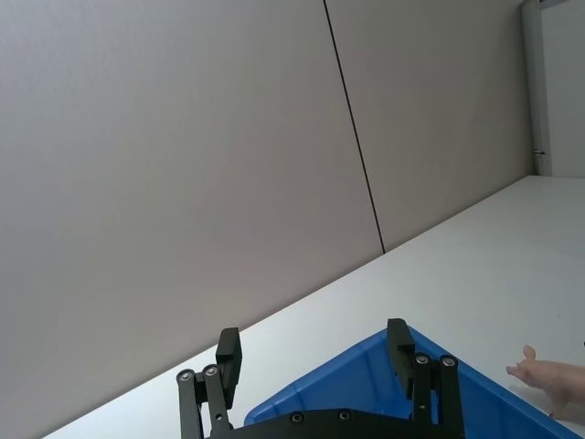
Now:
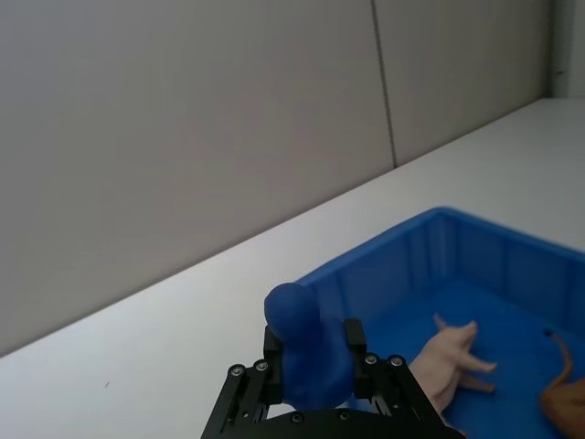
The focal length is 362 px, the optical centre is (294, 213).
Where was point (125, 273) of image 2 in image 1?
[127, 368]
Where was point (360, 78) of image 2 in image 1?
[344, 176]
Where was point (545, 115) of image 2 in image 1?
[529, 196]
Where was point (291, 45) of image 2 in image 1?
[277, 156]
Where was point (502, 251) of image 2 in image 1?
hidden
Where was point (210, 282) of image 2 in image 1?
hidden
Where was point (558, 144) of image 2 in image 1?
[537, 231]
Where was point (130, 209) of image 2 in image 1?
[133, 310]
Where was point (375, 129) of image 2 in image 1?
[361, 219]
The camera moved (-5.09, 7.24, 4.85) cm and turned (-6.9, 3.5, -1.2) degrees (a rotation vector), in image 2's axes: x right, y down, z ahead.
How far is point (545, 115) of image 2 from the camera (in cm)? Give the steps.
Same point in image 1: (529, 196)
Lens distortion: small
Without the rotation = (529, 196) rotated by (6.9, -3.5, 1.2) degrees = (502, 158)
Parallax in x = 502 - 545 = -43 px
Pixels from centre = 502 - 294 = 208 px
Depth = (focal length * move right - pixels from centre * move ahead) / parallax = (362 * (-5.09) - 208 * 4.85) / (-43) = (-1842.58 - 1008.8) / (-43) = -2851.38 / (-43) = 66.3 cm
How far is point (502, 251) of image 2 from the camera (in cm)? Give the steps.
Same point in image 1: hidden, so can't triangulate
Estimated depth: about 27.3 cm
